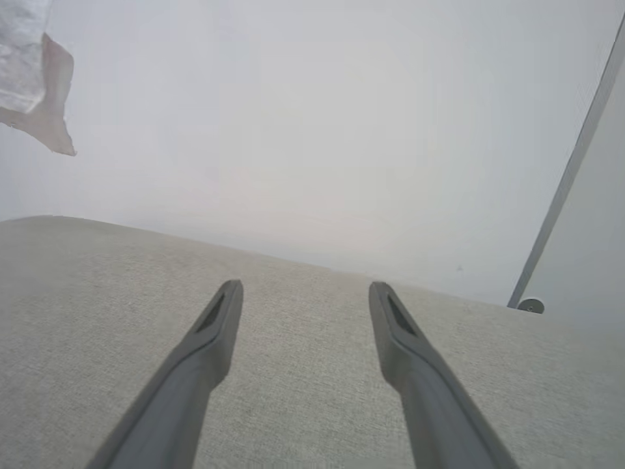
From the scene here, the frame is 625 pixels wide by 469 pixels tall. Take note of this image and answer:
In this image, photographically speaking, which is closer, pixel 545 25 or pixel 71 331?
pixel 71 331

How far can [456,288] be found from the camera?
601 mm

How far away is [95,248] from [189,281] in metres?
0.174

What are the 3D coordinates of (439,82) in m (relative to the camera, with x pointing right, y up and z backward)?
(0.190, 0.226, -0.498)

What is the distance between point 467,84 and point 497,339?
14.71 inches

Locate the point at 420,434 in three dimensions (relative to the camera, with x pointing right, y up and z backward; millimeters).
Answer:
(23, -42, -65)

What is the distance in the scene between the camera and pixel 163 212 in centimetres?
76.0

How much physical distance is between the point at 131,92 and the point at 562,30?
74.4cm

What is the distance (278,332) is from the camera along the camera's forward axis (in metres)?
0.281

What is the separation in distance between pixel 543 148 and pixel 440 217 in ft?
0.572

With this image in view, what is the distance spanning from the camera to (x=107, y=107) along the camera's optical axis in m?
0.704

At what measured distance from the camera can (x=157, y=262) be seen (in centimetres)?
39.6

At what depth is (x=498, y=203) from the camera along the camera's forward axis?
1.735 feet

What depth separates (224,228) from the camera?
72.4 cm

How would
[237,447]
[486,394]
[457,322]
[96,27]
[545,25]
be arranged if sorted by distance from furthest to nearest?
[96,27], [545,25], [457,322], [486,394], [237,447]

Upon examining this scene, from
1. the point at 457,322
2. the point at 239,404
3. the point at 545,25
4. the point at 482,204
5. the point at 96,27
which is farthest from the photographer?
the point at 96,27

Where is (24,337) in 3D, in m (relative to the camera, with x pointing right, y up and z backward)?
(-0.250, -0.088, -0.259)

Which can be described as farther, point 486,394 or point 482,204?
point 482,204

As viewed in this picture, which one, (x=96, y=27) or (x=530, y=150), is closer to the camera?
(x=530, y=150)

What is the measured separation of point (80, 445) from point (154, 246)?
0.300 metres

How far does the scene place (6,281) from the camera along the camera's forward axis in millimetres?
336

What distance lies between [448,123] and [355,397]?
0.446 metres

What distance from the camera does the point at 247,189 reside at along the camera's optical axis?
0.667 meters
